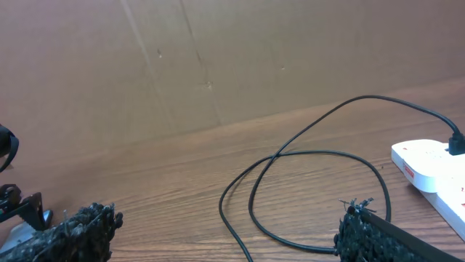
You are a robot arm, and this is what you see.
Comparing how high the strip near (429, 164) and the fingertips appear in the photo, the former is higher.
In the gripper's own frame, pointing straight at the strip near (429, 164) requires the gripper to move down.
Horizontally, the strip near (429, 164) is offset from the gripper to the right.
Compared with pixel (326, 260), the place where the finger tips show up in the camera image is higher.
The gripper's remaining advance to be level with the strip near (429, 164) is 15.9 cm.
